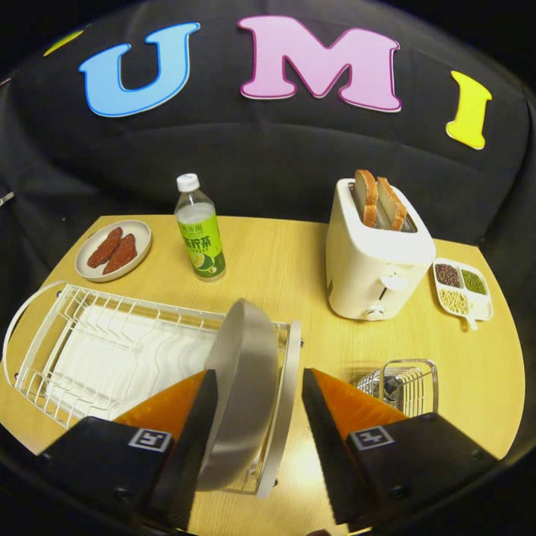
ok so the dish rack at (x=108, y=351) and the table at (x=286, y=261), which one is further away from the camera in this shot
The table is the more distant one.
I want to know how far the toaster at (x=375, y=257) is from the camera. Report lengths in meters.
Somewhere near 0.253 m.
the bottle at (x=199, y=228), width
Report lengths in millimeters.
55 mm wide.
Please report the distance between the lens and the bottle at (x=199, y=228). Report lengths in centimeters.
32.4 cm, roughly.
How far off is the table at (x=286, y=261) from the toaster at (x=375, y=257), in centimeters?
About 22.2 cm apart.
